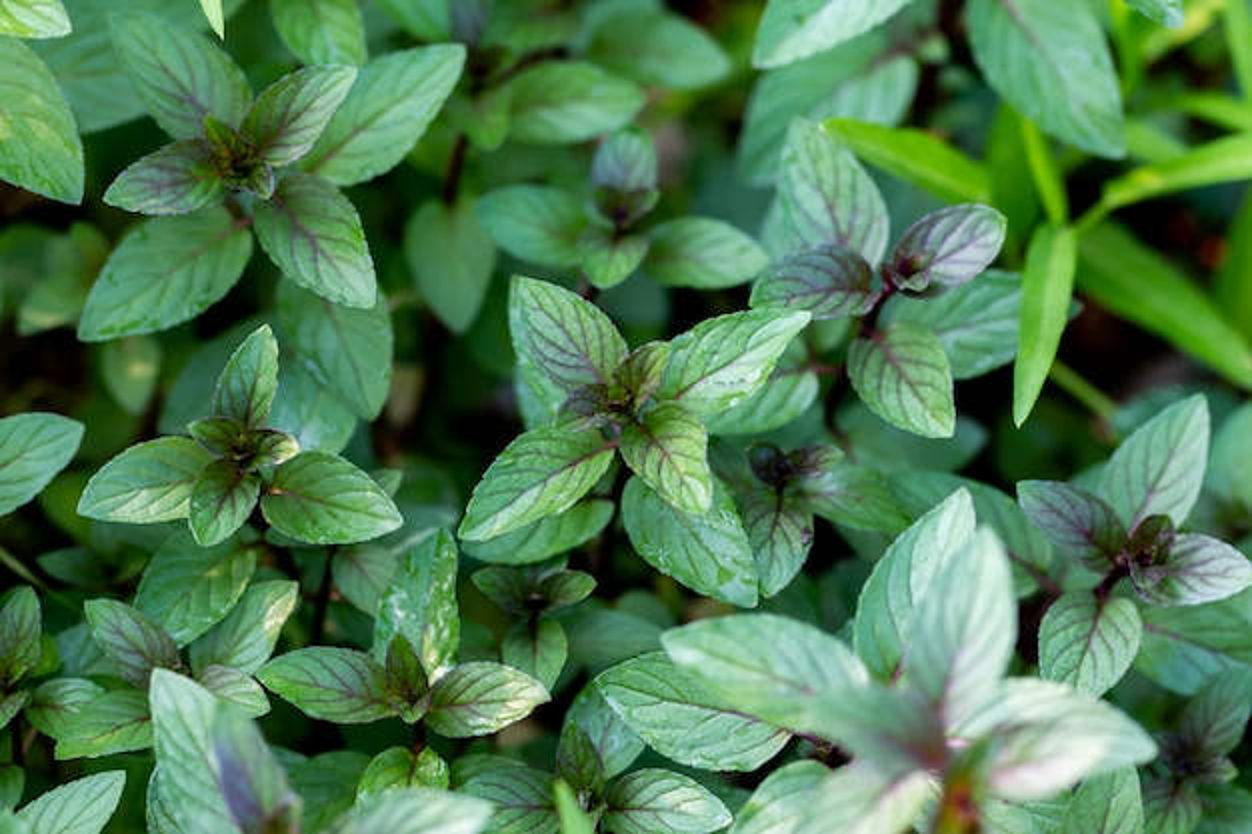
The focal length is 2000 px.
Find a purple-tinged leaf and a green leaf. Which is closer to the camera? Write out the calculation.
Purple-tinged leaf: pixel (827, 197), depth ~ 50.5 cm
Green leaf: pixel (765, 665), depth ~ 41.4 cm
Comparison: 41.4 < 50.5
Closer: green leaf
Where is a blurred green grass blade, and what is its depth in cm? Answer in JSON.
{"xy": [1043, 313], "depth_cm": 53.1}
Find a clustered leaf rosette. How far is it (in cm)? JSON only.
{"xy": [243, 471], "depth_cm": 46.7}
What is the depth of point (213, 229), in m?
0.511
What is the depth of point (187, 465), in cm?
47.2
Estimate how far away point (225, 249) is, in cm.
50.9
